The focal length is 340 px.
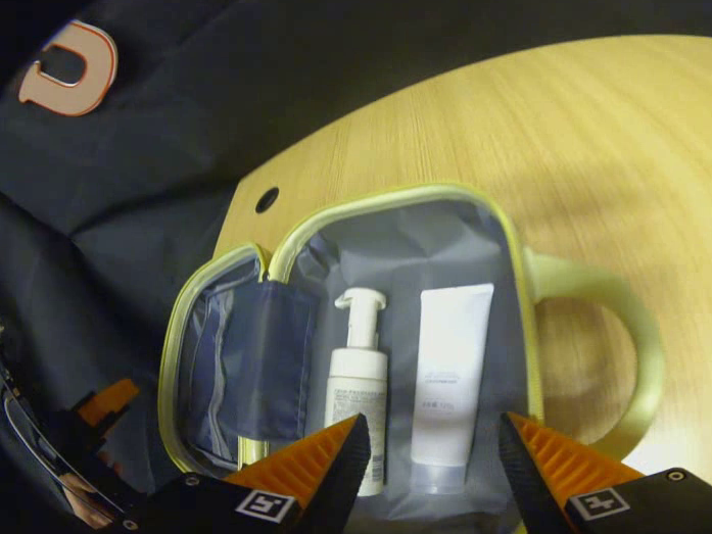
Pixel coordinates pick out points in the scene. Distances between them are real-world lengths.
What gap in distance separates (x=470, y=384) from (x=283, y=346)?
0.519 feet

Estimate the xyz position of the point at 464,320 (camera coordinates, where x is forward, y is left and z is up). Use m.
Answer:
(0.226, -0.078, -0.044)

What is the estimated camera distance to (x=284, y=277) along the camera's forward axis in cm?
29.8

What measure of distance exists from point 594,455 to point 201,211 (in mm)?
678

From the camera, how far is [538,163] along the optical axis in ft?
0.82

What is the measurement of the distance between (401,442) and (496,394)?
0.09m

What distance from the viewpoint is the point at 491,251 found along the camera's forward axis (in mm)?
235

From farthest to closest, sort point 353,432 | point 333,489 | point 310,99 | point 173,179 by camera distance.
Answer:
point 173,179 → point 310,99 → point 353,432 → point 333,489

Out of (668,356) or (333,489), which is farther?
(668,356)

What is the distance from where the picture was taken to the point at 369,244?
0.30m

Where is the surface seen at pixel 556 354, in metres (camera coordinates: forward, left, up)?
(0.182, -0.132, -0.068)

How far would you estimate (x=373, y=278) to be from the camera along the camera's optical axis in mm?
305

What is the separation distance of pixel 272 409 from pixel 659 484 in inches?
10.17

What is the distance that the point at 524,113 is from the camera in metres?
0.28

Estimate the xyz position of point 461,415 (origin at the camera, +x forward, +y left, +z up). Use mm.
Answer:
(196, -68, -117)

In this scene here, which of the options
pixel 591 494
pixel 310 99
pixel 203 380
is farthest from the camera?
pixel 310 99

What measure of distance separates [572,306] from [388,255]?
0.17 metres

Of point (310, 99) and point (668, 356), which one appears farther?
point (310, 99)

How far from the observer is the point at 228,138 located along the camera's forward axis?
1.575ft

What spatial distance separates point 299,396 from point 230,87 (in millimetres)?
452

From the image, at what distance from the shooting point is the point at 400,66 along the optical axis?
372 millimetres

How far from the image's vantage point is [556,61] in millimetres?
286

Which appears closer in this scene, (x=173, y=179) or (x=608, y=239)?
(x=608, y=239)
